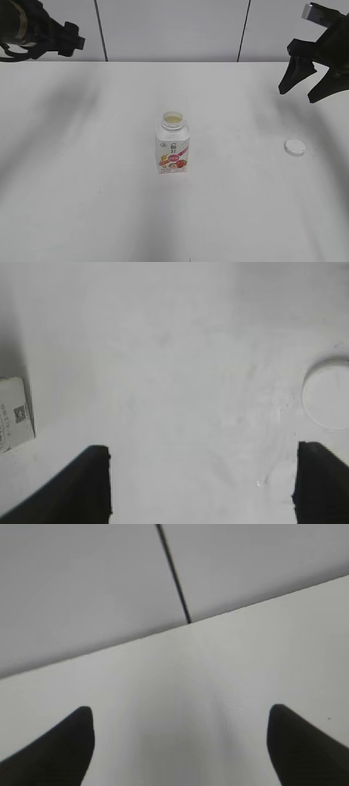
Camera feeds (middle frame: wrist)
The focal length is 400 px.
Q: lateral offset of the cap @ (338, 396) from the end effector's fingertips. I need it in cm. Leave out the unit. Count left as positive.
-8.3
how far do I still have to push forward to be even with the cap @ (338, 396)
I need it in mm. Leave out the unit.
111
